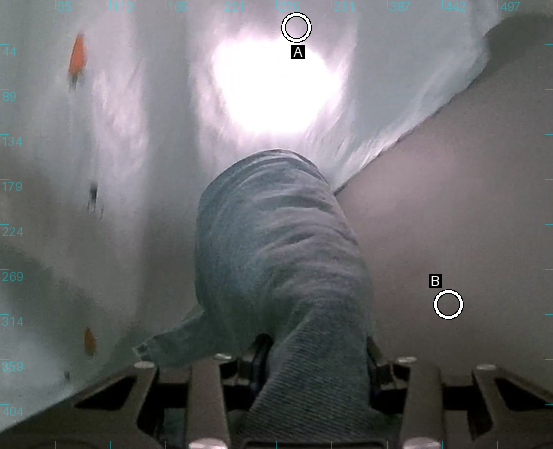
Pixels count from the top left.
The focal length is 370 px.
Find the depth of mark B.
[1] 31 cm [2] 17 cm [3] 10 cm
[1]

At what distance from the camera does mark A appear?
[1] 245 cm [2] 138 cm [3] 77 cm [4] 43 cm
[4]

